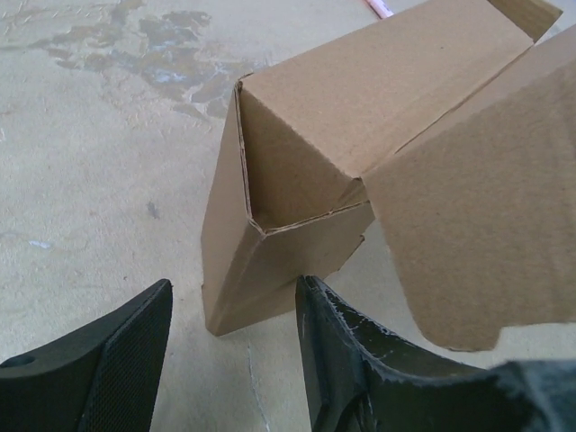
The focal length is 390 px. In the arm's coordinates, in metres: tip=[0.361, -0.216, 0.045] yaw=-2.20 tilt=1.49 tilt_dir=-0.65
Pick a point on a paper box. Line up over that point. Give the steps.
Paper box: pixel (328, 112)
Spot straight below the gripper: (239, 282)
Gap right in the picture ≈ 0.019 m
Gap up in the picture ≈ 0.027 m
Picture right, in the arm's axes = (cos(yaw), sin(yaw)) = (cos(-2.20), sin(-2.20)) = (-0.589, -0.808)
Picture up, in the arm's axes = (-sin(yaw), cos(yaw)) = (0.808, -0.589)
Move = gap right × picture right + gap up × picture up = 0.019 × (-0.589, -0.808) + 0.027 × (0.808, -0.589) = (0.011, -0.031) m
New position = tip + move = (0.361, -0.216) + (0.011, -0.031) = (0.372, -0.247) m
Length of the move = √(0.011² + (-0.031)²) = 0.033 m
Lined up to begin with (within 0.02 m)? 0.033 ≥ 0.02, so no
